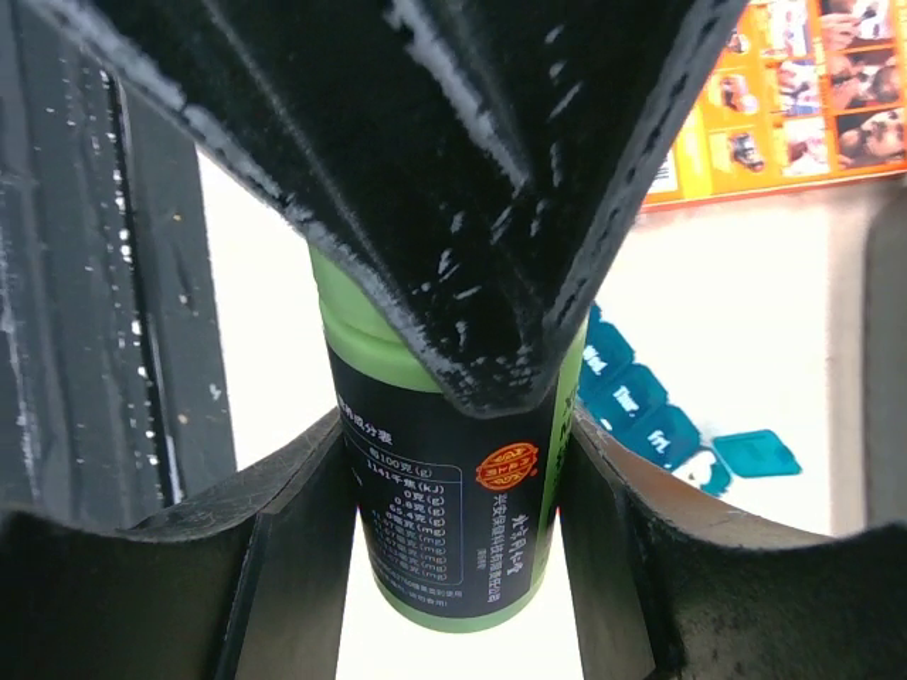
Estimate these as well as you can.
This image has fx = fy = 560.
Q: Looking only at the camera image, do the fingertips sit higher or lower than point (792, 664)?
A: higher
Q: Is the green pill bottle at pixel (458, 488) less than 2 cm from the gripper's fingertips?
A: no
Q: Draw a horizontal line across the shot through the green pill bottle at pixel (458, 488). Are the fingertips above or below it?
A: above
